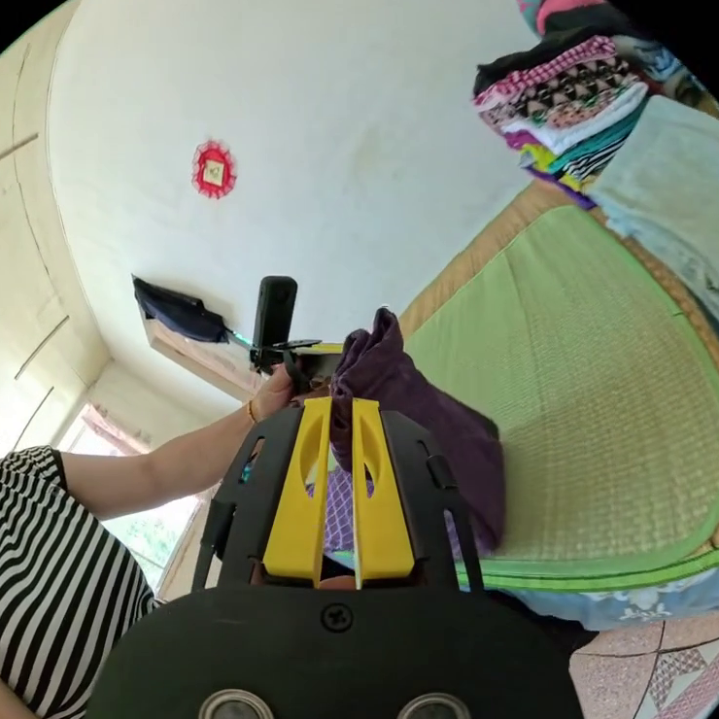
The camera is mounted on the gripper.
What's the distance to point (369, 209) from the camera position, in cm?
137.1
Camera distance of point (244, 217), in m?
1.557
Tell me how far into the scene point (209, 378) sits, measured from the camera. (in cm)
310.0
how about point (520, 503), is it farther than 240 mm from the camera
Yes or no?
yes
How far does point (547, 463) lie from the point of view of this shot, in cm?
36.7
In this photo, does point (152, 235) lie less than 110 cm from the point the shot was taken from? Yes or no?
no
